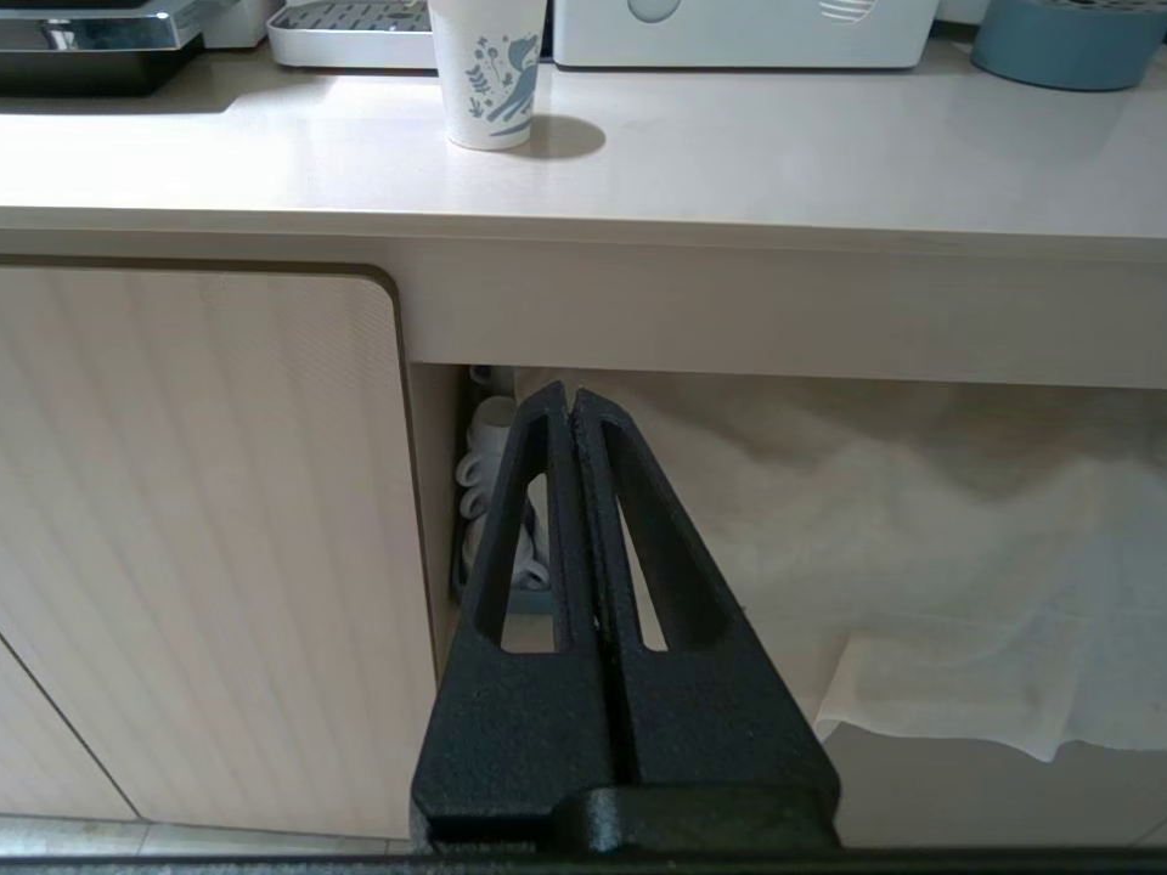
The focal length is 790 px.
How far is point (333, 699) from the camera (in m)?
0.77
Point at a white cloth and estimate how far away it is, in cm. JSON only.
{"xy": [994, 545], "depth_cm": 70.5}
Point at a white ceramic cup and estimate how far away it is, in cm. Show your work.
Location: (492, 105)
Opposite edges: (439, 75), (536, 75)
Apparent size = 536 - 439 = 97 px
Physical size ≈ 5.7 cm
Distance from the camera = focal length · physical size / apparent size = 790 · 5.7 / 97 = 46.4 cm
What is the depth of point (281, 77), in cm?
58.7
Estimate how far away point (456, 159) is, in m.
0.48
